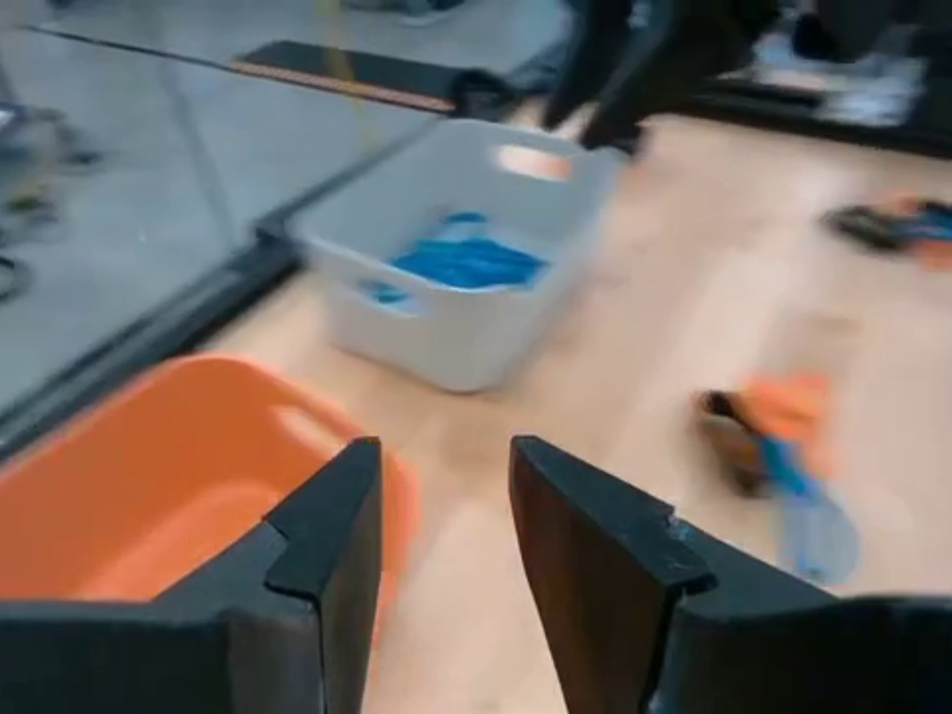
How much more forward travel do the fingers need to be level with the orange basket @ <121, 504>? -> 163 millimeters
The orange basket @ <121, 504> - right of the hand or not? -> no
